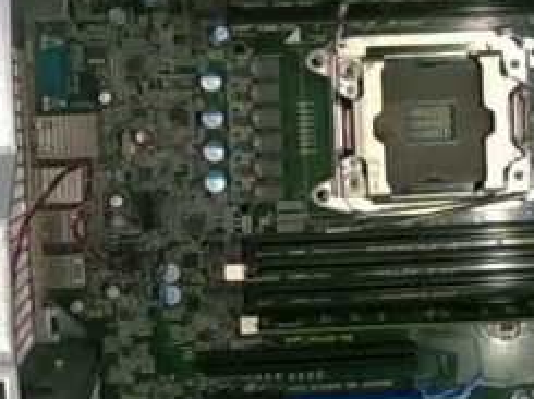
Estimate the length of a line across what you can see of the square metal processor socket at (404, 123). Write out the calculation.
Physical size: about 8.3 cm
Edge pixels: (332, 126), (528, 120)
Size in pixels = sqrt((528 - 332)^2 + (126 - 120)^2) = 196 px
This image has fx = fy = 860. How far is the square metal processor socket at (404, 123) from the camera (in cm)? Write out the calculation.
Depth = focal length * physical size / size in pixels = 860 * 8.3 / 196 = 36.4 cm
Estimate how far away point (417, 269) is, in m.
0.360
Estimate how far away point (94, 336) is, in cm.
35.9
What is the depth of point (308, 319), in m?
0.357
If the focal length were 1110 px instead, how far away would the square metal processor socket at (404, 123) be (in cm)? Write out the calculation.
Depth = focal length * physical size / size in pixels = 1110 * 8.3 / 196 = 47.0 cm
